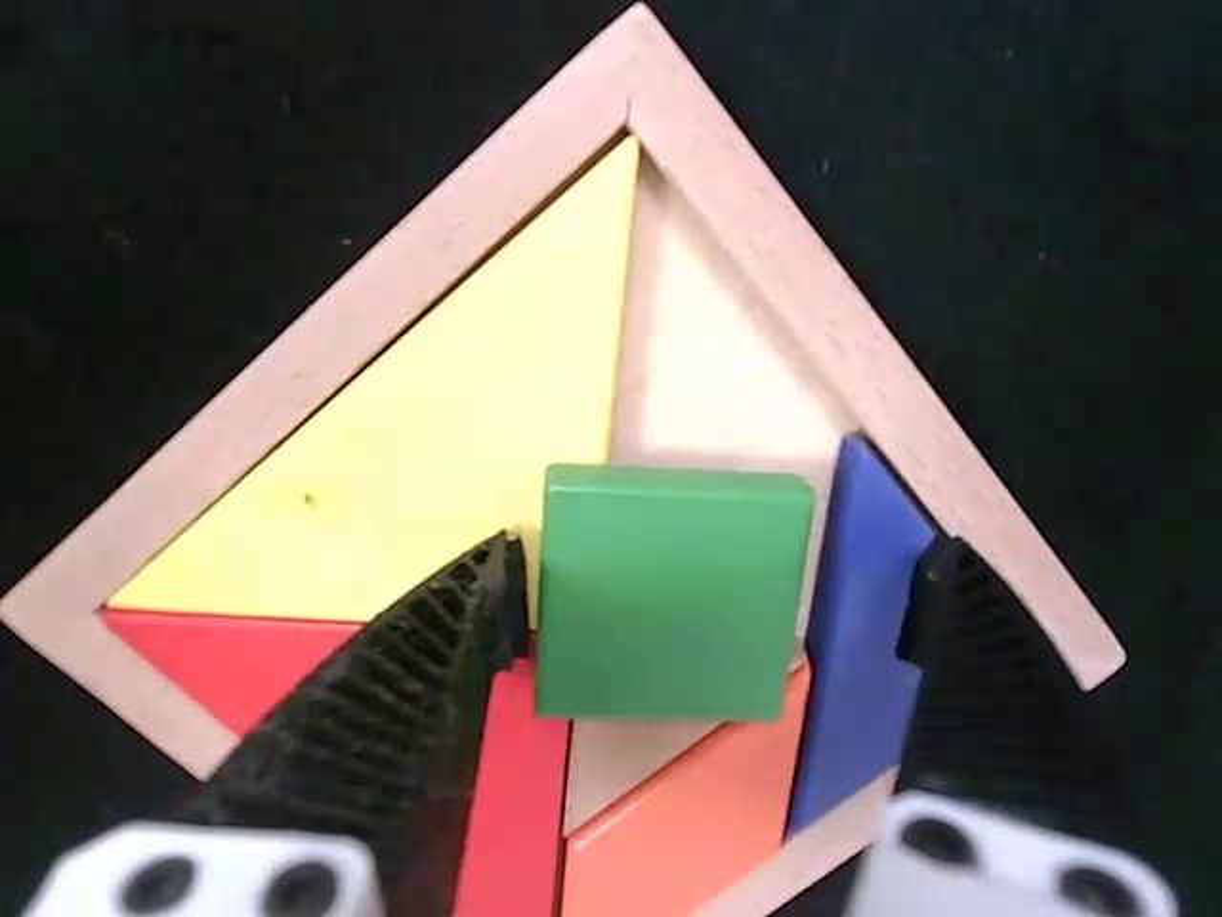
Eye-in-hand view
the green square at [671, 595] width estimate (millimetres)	35
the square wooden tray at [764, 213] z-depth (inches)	5
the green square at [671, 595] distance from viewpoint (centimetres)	12
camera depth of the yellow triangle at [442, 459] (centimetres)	13
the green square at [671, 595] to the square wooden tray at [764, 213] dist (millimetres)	53
